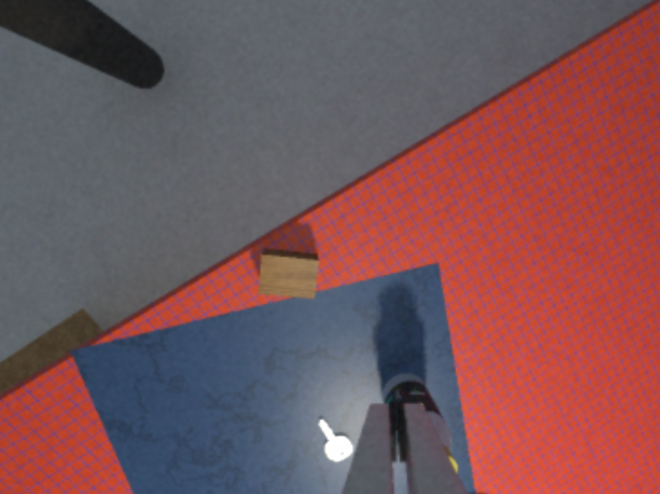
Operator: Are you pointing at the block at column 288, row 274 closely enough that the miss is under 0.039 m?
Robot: No.
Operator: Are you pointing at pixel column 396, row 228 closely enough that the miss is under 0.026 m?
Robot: Yes.
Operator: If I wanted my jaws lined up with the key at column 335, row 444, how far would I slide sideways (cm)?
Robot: Left: 4.7 cm.
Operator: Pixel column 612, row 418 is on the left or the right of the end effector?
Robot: Right.
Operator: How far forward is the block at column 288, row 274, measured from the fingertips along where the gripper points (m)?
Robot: 0.207 m.
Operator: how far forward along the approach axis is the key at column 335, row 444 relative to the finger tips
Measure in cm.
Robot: 22.0 cm.
